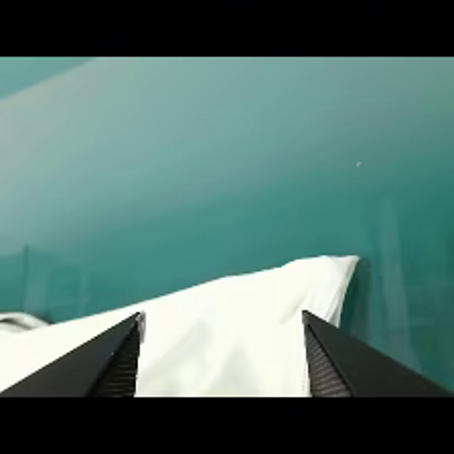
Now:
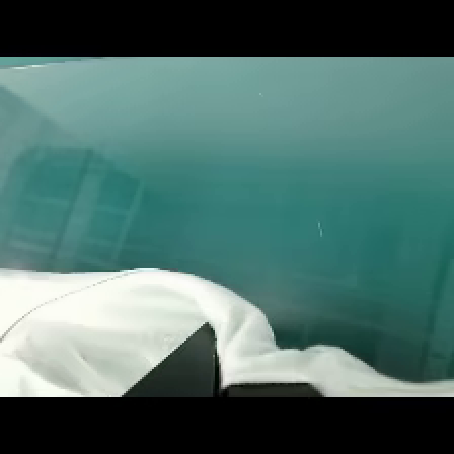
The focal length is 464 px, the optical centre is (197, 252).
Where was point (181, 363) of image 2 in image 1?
on the gripper
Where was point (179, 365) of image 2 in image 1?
on the gripper
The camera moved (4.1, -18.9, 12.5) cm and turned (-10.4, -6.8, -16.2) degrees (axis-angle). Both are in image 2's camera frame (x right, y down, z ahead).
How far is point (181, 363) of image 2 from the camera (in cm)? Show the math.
Match in image 1: it moves with the camera, so can't triangulate
Depth ≈ 14.6 cm
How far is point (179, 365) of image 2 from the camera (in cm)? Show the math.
Match in image 1: it moves with the camera, so can't triangulate
Depth ≈ 14.4 cm
